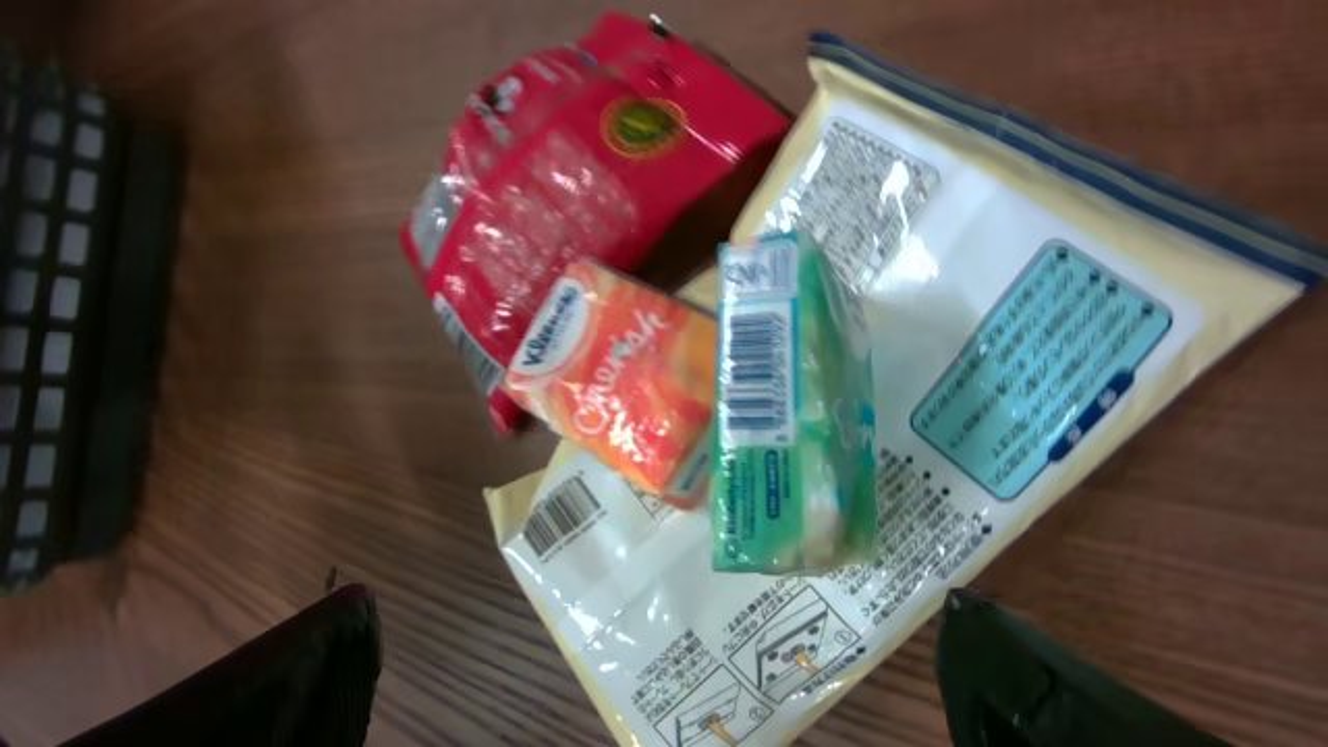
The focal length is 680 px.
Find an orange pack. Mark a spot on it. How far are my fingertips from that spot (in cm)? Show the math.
Where the fingertips would meet: pixel (656, 619), depth ≈ 9.5 cm
Orange pack: pixel (611, 372), depth ≈ 19.8 cm
Forward = object depth - fingertip depth = 19.8 - 9.5 = 10.3 cm
Right of the fingertips ≈ -1.3 cm
Down from the fingertips ≈ -3.5 cm
Straight-line distance = √(forward² + right² + down²) = √(10.3² + (-1.3)² + (-3.5)²) = 11.0 cm
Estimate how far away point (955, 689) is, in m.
0.089
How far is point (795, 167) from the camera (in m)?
0.197
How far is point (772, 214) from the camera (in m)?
0.199
